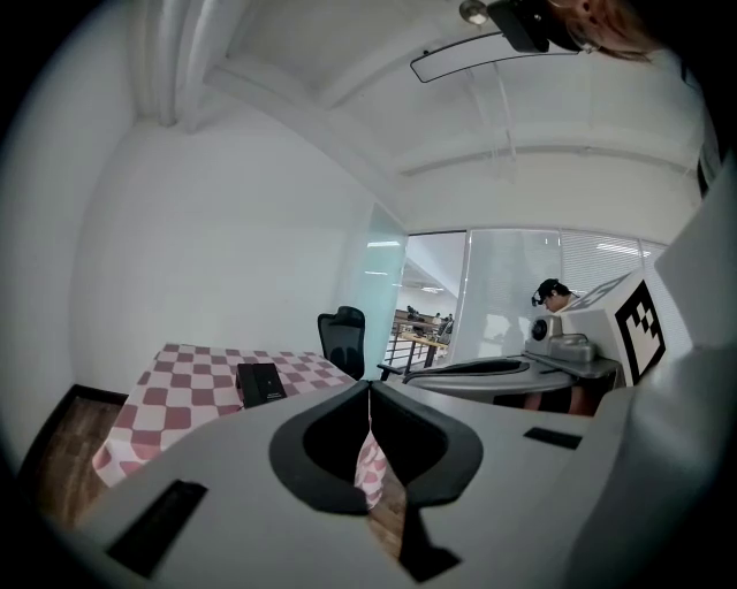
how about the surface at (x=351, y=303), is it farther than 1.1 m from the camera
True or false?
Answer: True.
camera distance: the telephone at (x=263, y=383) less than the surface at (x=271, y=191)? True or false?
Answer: True.
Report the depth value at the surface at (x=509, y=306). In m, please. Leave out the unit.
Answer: 1.63
